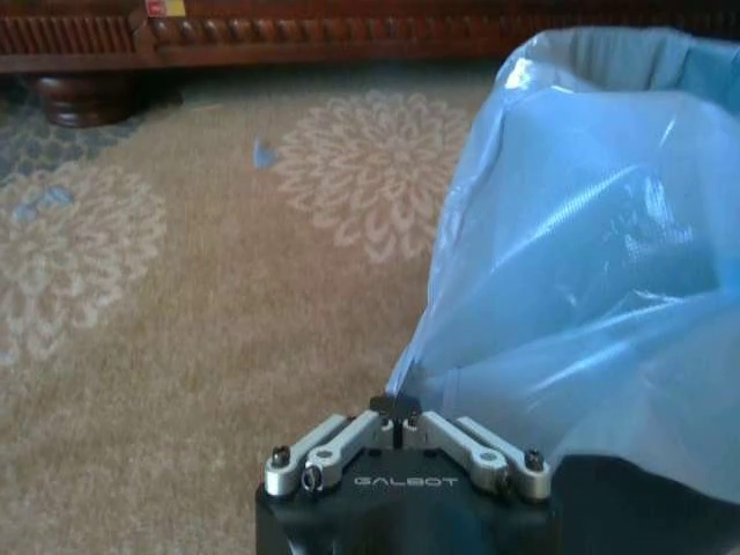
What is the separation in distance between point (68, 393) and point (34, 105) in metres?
0.57

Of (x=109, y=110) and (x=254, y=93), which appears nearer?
(x=109, y=110)

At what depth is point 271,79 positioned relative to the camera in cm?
84.1

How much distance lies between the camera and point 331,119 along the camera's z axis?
75.0 centimetres

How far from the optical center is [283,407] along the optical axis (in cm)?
38.0

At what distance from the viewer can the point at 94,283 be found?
0.46m

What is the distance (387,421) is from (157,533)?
0.26m

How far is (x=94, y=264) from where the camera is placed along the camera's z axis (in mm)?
477

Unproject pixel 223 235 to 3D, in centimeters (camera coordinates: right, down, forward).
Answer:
(-21.3, -4.8, 52.7)

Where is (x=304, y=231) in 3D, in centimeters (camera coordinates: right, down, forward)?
(-10.2, -5.3, 54.2)

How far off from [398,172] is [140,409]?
1.496ft

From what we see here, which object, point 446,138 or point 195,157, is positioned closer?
point 195,157

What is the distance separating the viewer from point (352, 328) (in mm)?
445

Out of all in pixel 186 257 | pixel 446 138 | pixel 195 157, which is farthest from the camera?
pixel 446 138

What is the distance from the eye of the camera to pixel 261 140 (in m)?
0.68

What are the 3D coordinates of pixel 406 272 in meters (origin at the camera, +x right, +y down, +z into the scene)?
(0.041, -0.009, 0.508)

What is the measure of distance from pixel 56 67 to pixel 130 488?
561mm

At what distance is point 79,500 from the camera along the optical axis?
31.6cm

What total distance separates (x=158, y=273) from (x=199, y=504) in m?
0.25

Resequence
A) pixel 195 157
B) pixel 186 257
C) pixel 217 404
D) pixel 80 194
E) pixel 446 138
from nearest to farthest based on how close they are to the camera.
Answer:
pixel 217 404 < pixel 186 257 < pixel 80 194 < pixel 195 157 < pixel 446 138

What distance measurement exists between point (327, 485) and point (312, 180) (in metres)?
0.54

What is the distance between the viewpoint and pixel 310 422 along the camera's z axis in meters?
0.37

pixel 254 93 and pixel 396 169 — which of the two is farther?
pixel 254 93
